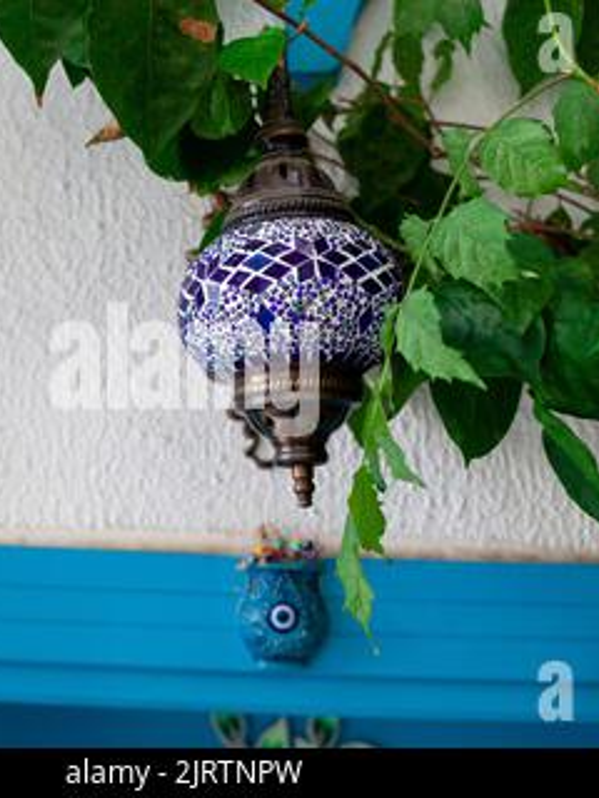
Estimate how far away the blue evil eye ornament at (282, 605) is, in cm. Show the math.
Endpoints: (282, 561), (282, 663)
Actual span ≈ 10.4 cm
Span in pixels = 663 - 561 = 102 px
Focal length ≈ 940 px
Distance from the camera = focal length · actual span / span in pixels = 940 · 10.4 / 102 = 95.8 cm
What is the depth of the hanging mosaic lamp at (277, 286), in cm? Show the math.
Endpoints: (277, 68), (307, 506)
Actual span ≈ 29.9 cm
Span in pixels = √((307 - 277)² + (506 - 68)²) = 439 px
Distance from the camera = focal length · actual span / span in pixels = 940 · 29.9 / 439 = 64.0 cm
